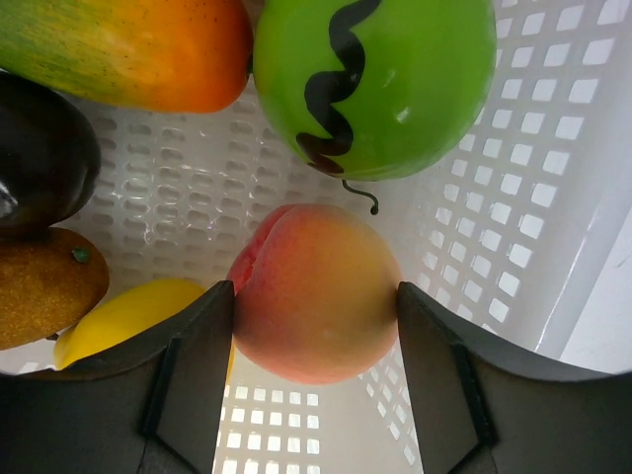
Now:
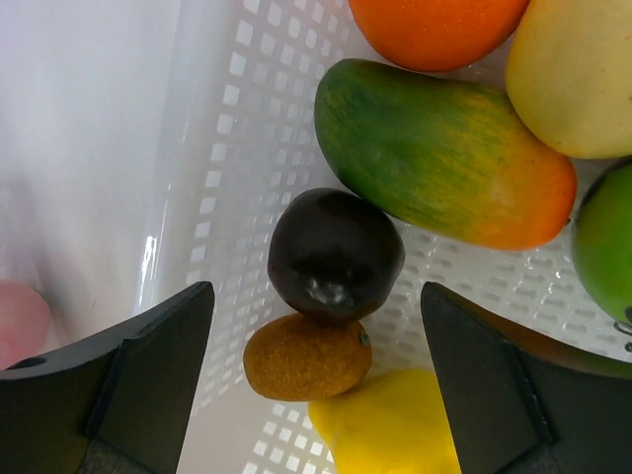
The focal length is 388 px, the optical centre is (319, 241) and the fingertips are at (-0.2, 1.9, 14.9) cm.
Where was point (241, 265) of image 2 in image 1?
out of view
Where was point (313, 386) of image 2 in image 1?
[4, 319]
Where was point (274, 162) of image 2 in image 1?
out of view
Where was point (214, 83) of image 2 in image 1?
out of view
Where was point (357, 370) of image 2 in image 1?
[71, 290]
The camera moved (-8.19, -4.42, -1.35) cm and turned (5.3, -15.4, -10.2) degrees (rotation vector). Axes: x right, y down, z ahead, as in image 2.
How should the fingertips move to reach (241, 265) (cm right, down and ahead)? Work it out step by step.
In image 1: out of view, so can't triangulate
Depth ≈ 19.2 cm
Right of the camera = (x - centre x) * depth / focal length = (241 - 319) * 19.2 / 388 = -3.9 cm
Down from the camera = (y - centre y) * depth / focal length = (265 - 241) * 19.2 / 388 = 1.2 cm
From the fingertips = (right, down, depth) - fingertips = (-3.9, 1.2, 19.2) - (-0.2, 1.9, 14.9) = (-3.7, -0.7, 4.3) cm
If I closed now, would that point be between the fingertips? no
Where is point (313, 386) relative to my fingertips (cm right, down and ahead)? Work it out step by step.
In image 1: (4, 319)
Lens distortion: small
Without the rotation = (4, 319) rotated by (-5.3, 15.4, 10.2) degrees = (135, 301)
Parallax in x = 135 - 313 = -178 px
Pixels from centre = 135 - 319 = -184 px
Depth = (focal length * move right - pixels from centre * move ahead) / parallax = (388 * (-8.19) - (-184) * (-1.35)) / (-178) = (-3177.72 - 248.4) / (-178) = -3426.12 / (-178) = 19.2 cm
Right of the camera = (x - centre x) * depth / focal length = (313 - 319) * 19.2 / 388 = -0.3 cm
Down from the camera = (y - centre y) * depth / focal length = (386 - 241) * 19.2 / 388 = 7.2 cm
From the fingertips = (right, down, depth) - fingertips = (-0.3, 7.2, 19.2) - (-0.2, 1.9, 14.9) = (-0.1, 5.3, 4.3) cm
If I closed now, would that point be between the fingertips? no
